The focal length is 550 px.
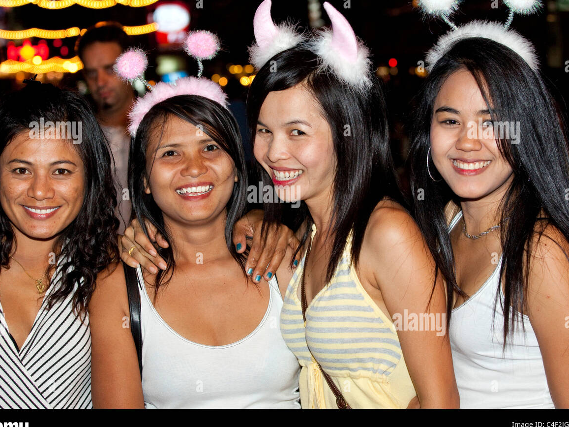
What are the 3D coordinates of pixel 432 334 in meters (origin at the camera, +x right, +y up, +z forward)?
(0.50, -0.41, 1.88)

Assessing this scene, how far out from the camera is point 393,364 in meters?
2.04

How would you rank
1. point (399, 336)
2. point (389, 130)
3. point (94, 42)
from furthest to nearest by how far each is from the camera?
point (94, 42) → point (389, 130) → point (399, 336)

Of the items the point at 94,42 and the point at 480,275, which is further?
the point at 94,42

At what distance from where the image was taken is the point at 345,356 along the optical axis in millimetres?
2047

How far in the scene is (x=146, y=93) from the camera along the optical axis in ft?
7.98

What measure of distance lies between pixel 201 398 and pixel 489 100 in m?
1.57

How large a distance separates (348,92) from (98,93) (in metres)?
2.66

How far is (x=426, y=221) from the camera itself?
238 cm

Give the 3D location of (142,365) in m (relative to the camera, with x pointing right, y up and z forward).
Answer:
(-0.56, -0.60, 2.17)

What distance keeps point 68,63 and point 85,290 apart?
1101 cm

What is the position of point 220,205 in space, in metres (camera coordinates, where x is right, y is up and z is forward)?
(-0.27, 0.03, 2.32)

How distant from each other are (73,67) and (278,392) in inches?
448

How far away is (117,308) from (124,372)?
252 mm

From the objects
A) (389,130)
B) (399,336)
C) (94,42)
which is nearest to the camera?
(399,336)

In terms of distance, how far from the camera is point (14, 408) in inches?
80.5

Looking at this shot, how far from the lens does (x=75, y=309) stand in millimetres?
2186

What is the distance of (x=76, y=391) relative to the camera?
2.15 meters

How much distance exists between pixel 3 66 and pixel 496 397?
13.6 metres

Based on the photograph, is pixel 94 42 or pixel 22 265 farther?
pixel 94 42

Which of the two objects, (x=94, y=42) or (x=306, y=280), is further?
(x=94, y=42)

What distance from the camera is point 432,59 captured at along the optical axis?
230 centimetres

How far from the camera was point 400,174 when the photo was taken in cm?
660
